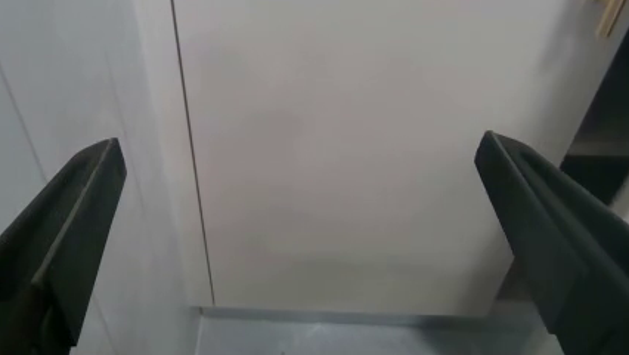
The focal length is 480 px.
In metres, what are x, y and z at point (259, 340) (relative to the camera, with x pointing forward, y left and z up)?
(0.764, 0.090, -0.260)

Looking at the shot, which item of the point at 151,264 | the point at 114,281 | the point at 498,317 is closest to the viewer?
the point at 114,281

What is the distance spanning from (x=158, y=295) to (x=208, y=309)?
283mm

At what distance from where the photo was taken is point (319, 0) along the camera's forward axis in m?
0.399

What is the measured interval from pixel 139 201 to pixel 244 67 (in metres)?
0.153

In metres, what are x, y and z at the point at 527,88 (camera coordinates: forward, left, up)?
(0.477, -0.201, 0.085)

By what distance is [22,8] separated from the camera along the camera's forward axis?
200 mm

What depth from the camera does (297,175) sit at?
0.526m

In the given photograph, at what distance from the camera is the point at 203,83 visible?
440 mm

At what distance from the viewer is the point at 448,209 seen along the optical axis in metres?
0.577

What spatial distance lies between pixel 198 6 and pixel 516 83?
11.87 inches

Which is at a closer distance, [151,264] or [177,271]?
[151,264]

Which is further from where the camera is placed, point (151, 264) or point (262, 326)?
point (262, 326)

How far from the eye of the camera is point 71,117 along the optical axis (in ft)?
0.834

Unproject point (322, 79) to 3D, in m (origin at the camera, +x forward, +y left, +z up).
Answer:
(0.451, -0.006, 0.092)

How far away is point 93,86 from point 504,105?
0.378m

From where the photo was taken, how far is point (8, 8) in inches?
7.44

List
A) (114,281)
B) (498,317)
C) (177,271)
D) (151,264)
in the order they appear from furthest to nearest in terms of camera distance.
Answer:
(498,317), (177,271), (151,264), (114,281)

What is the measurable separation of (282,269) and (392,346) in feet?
0.885

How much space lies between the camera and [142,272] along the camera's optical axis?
0.427 meters

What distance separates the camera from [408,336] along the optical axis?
0.807 metres

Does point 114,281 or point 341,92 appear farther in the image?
point 341,92

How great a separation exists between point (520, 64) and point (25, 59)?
411 mm
